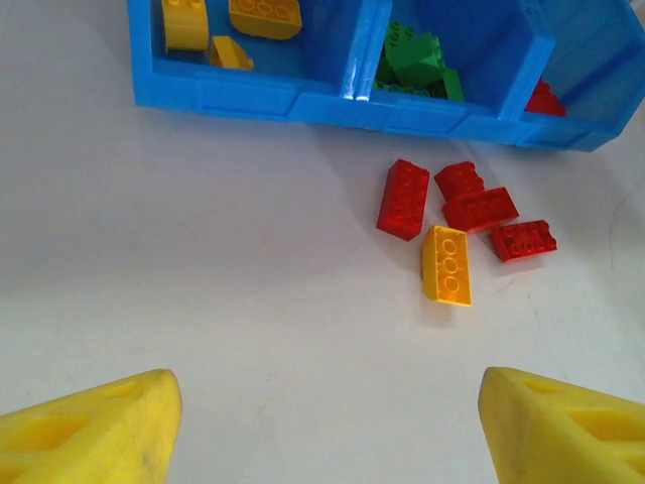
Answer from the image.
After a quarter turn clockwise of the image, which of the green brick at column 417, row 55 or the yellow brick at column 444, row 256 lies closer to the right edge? The green brick.
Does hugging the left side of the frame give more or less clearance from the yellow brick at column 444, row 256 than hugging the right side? More.
